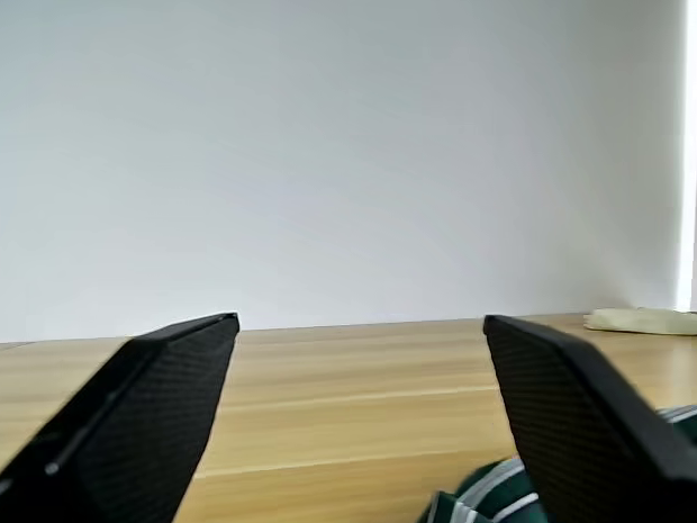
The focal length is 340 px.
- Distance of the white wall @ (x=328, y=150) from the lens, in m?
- Estimated at 0.653 meters.
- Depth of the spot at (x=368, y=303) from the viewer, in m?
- Somewhere near 0.692 meters.
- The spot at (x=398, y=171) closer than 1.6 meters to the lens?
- yes
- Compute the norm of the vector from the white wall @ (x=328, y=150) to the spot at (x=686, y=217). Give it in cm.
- Roughly 82.5 centimeters in a straight line.
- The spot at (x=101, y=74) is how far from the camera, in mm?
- The camera is 607 millimeters from the spot at (x=101, y=74).
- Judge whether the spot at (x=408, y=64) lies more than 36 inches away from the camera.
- no
